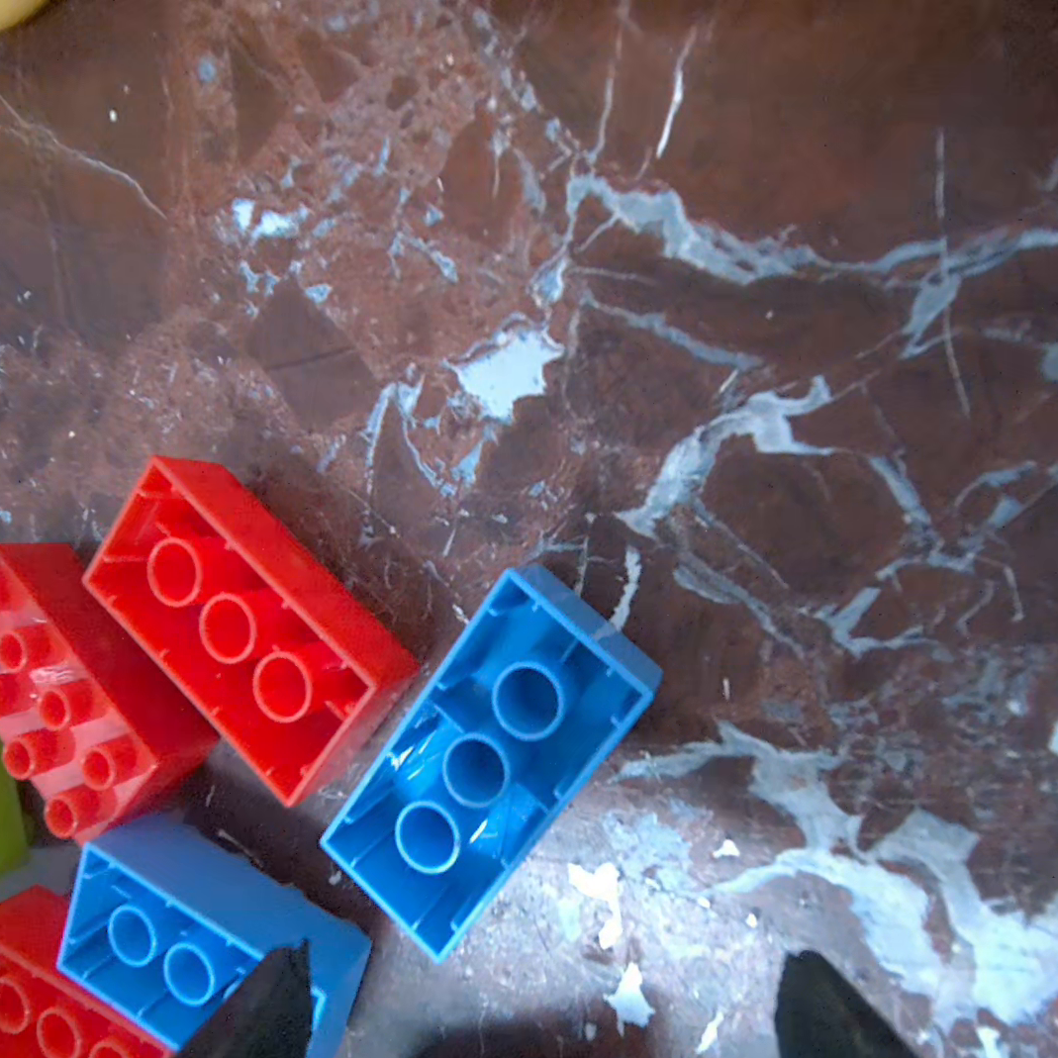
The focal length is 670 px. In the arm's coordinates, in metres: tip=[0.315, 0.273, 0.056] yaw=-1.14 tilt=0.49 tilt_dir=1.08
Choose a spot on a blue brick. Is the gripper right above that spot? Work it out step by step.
Blue brick: at (491, 760)
Spot straight below the gripper: (597, 837)
Error right in the image ≈ -0.018 m
Error up in the image ≈ 0.019 m
Image right, in the arm's axes = (cos(yaw), sin(yaw)) = (cos(-1.14), sin(-1.14)) = (0.418, -0.909)
Image up, in the arm's axes = (-sin(yaw), cos(yaw)) = (0.909, 0.418)
Move = error right × image right + error up × image up = -0.018 × (0.418, -0.909) + 0.019 × (0.909, 0.418) = (0.010, 0.024) m
New position = tip + move = (0.315, 0.273) + (0.010, 0.024) = (0.325, 0.297) m
Length of the move = √(0.010² + 0.024²) = 0.026 m
Lined up (within 0.02 m)? 0.026 ≥ 0.02, so no
